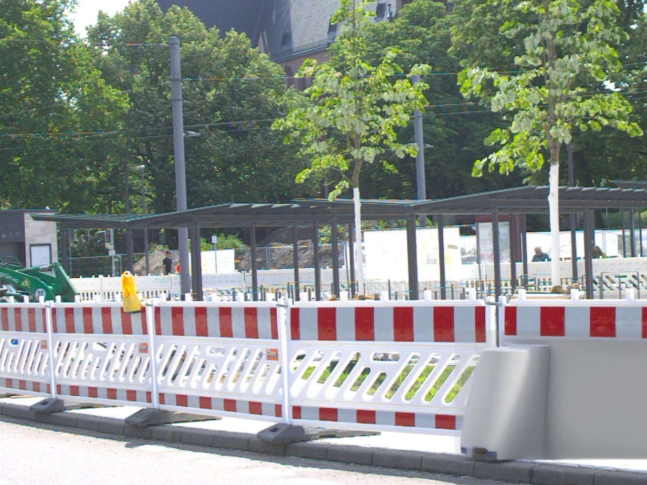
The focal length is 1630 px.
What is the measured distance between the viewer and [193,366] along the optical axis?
21.0 m

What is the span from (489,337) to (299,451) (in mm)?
2021

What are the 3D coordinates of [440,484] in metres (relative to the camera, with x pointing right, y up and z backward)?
(0.75, -1.55, -10.50)

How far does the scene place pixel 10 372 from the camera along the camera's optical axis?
57.8ft

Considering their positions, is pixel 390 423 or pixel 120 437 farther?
pixel 120 437

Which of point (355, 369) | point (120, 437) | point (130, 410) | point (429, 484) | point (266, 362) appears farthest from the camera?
point (266, 362)

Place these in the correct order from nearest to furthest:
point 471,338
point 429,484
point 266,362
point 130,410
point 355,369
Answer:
1. point 429,484
2. point 471,338
3. point 130,410
4. point 355,369
5. point 266,362

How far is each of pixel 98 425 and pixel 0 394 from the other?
311cm

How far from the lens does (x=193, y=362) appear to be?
20991 millimetres

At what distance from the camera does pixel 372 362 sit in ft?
74.7

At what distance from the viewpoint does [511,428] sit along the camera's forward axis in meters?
11.0

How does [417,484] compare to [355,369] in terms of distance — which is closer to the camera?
[417,484]

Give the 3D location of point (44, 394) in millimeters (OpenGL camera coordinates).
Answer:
(-3045, -1646, -17839)

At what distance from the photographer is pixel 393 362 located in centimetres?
2267

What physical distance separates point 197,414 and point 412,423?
9.85 feet

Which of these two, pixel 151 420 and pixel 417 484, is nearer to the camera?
pixel 417 484

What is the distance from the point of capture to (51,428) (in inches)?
600

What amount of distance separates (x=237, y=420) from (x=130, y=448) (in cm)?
122

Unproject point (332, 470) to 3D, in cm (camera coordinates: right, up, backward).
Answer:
(6, -159, -1147)

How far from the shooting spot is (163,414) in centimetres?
1431

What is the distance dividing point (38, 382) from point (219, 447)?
4125mm

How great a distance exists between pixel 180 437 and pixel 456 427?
10.6ft

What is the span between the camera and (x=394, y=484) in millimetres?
10480
